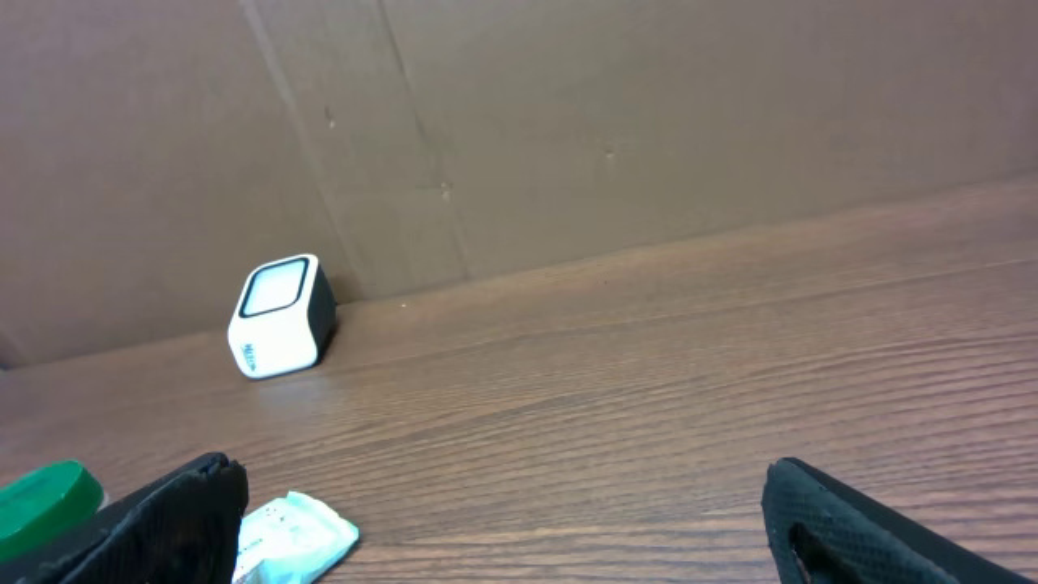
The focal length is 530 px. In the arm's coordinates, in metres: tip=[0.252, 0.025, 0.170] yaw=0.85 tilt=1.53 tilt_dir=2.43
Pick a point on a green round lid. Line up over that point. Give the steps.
Green round lid: pixel (52, 500)
Where the gripper would land: below the image
Error right in the image ≈ -0.311 m
Error up in the image ≈ 0.151 m
Image right, in the arm's axes = (cos(yaw), sin(yaw)) = (cos(0.85), sin(0.85)) = (0.660, 0.751)
Image up, in the arm's axes = (-sin(yaw), cos(yaw)) = (-0.751, 0.660)
Move = error right × image right + error up × image up = -0.311 × (0.660, 0.751) + 0.151 × (-0.751, 0.660) = (-0.319, -0.134) m
Target = tip + move = (0.252, 0.025) + (-0.319, -0.134) = (-0.067, -0.109) m
Length of the move = √((-0.319)² + (-0.134)²) = 0.346 m
Lined up before the move (within 0.02 m)? 0.346 ≥ 0.02, so no
